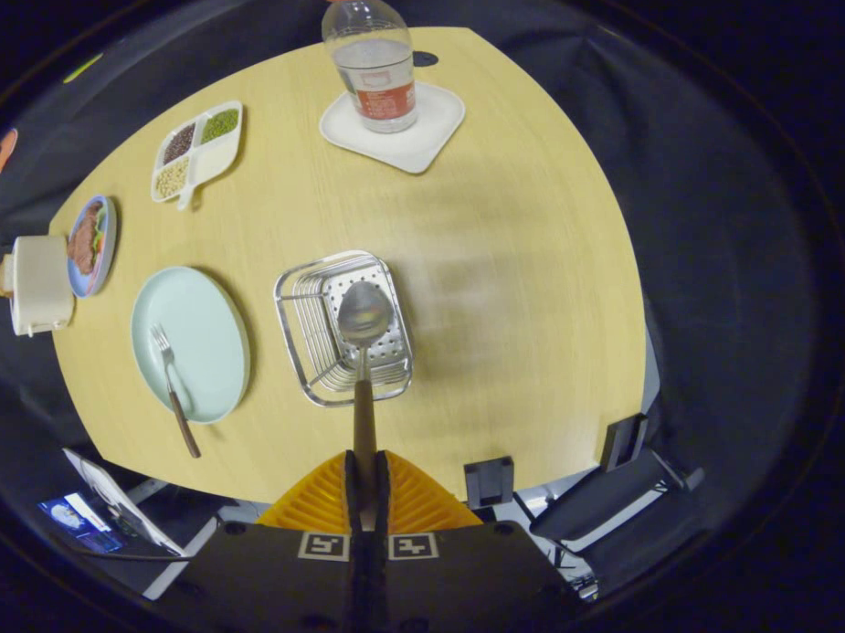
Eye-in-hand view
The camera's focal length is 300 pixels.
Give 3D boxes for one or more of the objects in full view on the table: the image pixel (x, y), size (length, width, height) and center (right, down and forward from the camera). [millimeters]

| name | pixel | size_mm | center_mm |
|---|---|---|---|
| light green plate | [205, 330] | [201, 197, 19] | [-269, 36, 250] |

